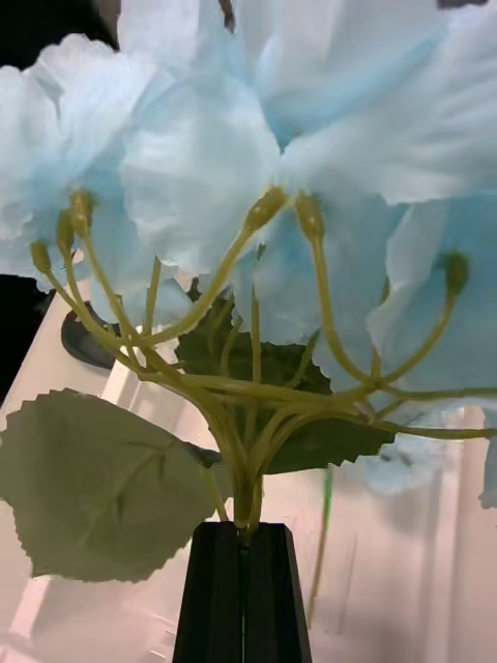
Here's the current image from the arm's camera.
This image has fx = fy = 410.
Tell me the distance from the viewpoint to the point at (346, 629). 310 mm
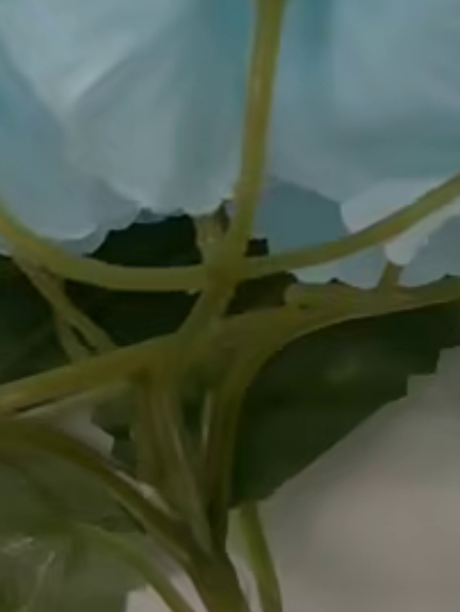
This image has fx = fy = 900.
Tell me the distance from the viewpoint to the point at (345, 385). 121 mm
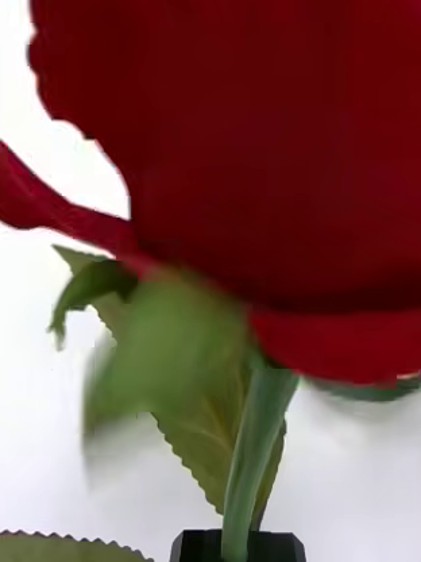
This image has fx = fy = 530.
Tell me the distance from the viewpoint to the point at (29, 319). 249 mm
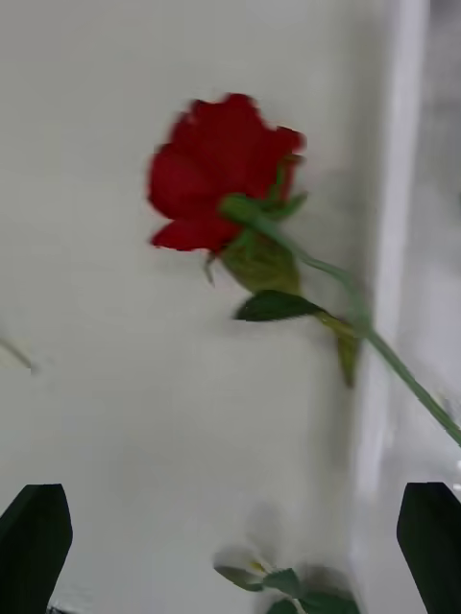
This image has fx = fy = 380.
Tell me the distance from the viewpoint to the point at (34, 93). 289 mm
